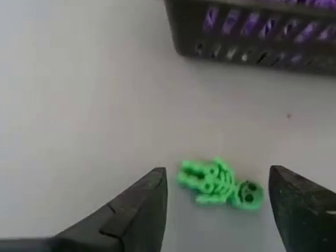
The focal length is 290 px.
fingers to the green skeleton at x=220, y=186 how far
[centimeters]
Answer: 0.9 centimeters.
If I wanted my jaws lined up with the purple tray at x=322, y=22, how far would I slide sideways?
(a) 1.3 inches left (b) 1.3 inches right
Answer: (b)
